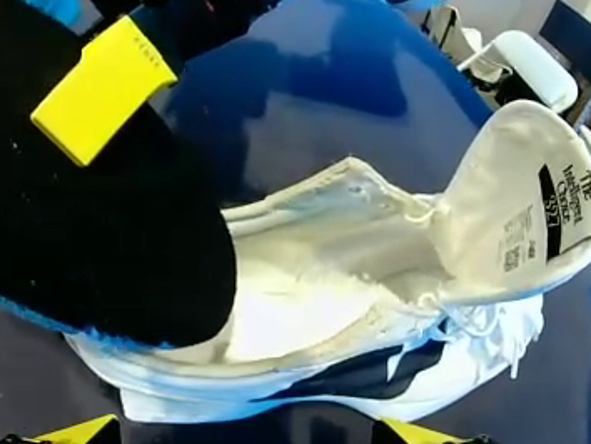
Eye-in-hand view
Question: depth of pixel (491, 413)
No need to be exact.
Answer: Roughly 20 cm.

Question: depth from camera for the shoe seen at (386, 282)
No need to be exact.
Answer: The camera is 20 cm from the shoe seen at (386, 282).

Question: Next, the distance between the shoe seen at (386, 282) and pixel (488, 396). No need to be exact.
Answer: Around 13 cm, point to point.

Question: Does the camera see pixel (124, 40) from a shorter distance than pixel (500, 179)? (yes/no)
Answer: yes

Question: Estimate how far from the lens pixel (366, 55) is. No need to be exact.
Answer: Somewhere near 47 cm.

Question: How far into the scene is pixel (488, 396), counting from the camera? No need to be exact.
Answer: About 21 cm.

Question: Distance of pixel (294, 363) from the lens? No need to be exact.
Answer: Around 11 cm.

